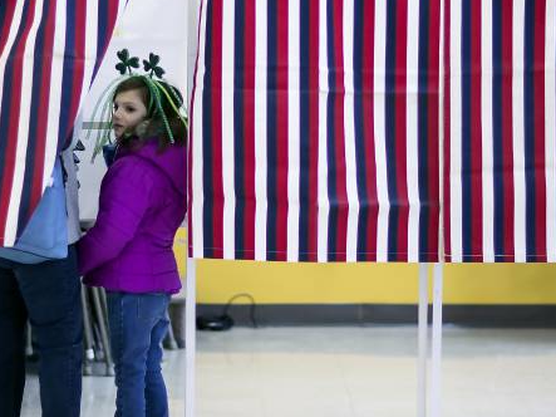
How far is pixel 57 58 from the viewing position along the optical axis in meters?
8.40

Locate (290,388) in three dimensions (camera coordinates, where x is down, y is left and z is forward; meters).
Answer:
(0.75, -0.05, 12.85)

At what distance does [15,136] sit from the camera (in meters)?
8.36

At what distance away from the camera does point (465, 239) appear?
896cm

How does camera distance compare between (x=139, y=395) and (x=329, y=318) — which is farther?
(x=329, y=318)

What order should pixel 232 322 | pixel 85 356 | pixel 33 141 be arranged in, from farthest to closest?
pixel 232 322
pixel 85 356
pixel 33 141

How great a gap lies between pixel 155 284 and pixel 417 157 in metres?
0.85

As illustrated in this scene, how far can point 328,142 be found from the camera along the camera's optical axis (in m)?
8.82

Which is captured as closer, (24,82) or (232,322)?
(24,82)

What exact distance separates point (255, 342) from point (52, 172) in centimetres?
764

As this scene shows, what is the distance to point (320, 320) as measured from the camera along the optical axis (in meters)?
17.4

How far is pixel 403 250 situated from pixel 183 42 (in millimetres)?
1291

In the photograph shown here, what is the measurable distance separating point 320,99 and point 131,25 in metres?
1.20

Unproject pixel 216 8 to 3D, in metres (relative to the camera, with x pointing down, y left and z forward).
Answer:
(-0.56, 0.17, 8.65)

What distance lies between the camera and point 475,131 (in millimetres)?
8927

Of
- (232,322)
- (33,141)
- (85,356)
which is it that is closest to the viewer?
(33,141)

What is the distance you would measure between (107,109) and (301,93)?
127cm

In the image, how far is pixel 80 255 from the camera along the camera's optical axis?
880 cm

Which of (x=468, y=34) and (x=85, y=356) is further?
(x=85, y=356)

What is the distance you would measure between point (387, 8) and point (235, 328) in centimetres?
841

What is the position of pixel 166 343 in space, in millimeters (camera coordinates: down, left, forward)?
(670, 554, 15244)

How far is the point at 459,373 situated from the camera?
13717 mm

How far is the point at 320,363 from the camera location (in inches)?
566
